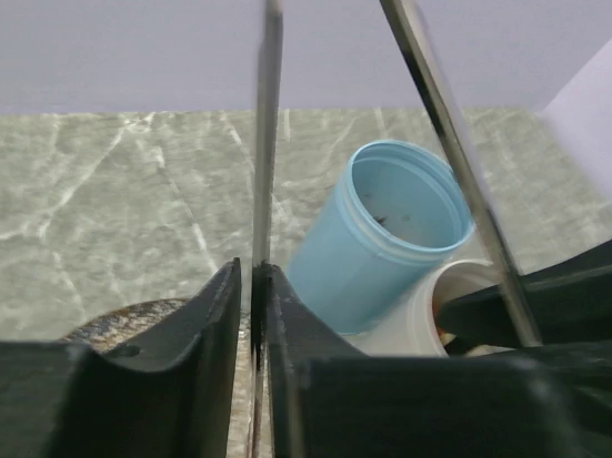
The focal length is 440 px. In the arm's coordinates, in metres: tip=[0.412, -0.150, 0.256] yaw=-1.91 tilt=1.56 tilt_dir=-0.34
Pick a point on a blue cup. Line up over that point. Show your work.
Blue cup: at (393, 219)
Where the gripper would land: (182, 434)
Error right in the image: about 0.166 m
Error up in the image: about 0.182 m
Image right, in the arm's axes = (cos(yaw), sin(yaw)) = (cos(-1.91), sin(-1.91)) = (-0.333, -0.943)
Image up, in the arm's axes = (-sin(yaw), cos(yaw)) = (0.943, -0.333)
Move = error right * image right + error up * image up = 0.166 * (-0.333, -0.943) + 0.182 * (0.943, -0.333) = (0.116, -0.217) m
Target = tip + move = (0.412, -0.150) + (0.116, -0.217) = (0.528, -0.367) m
Distance to move = sqrt(0.116^2 + (-0.217)^2) = 0.246 m
Lined up to begin with (within 0.02 m)? 0.246 >= 0.02, so no
